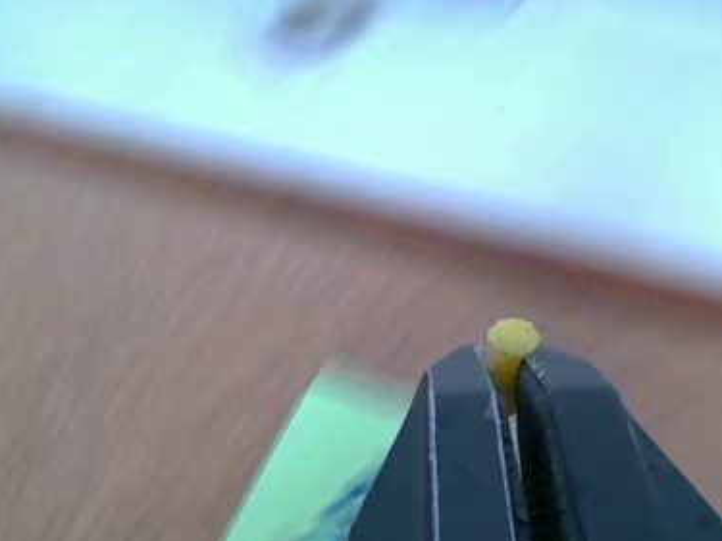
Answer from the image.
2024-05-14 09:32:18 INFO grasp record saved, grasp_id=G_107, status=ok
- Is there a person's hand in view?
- No, there isn't.
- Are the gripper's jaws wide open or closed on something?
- The jaws are closed on a small object.
- I need to know which of the spot at pixel (613, 343) and the spot at pixel (37, 357) is farther from the camera.
- The spot at pixel (37, 357).
- Is the spot at pixel (172, 443) more remote from the camera than the yellow pushpin at (515, 345)? True or false?
- True.
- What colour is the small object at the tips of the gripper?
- The small object is yellow.
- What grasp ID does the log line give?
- G_107
